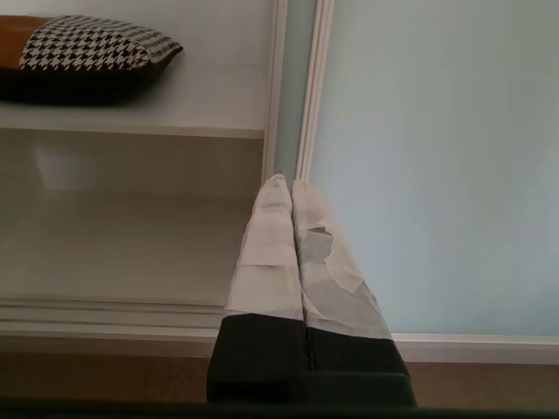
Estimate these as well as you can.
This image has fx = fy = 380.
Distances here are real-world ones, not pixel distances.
The straight-line distance between the spot at (555, 64) and the spot at (87, 64) is 69.5 cm.
The camera sees the spot at (158, 373) at a depth of 79.3 cm.
The spot at (87, 64) sits 60.9 cm from the camera.
The actual distance between the spot at (119, 46) and the spot at (158, 373) is close to 65.4 cm.
distance from the spot at (201, 161) to the spot at (179, 383) is roughly 62.4 cm
From the lens, the spot at (264, 157) is about 60.4 cm away.
The camera's distance to the spot at (201, 161) is greater than its distance to the spot at (179, 383) by 35.2 cm.
Of the two, the spot at (555, 64) and the spot at (119, 46), the farther is the spot at (119, 46).
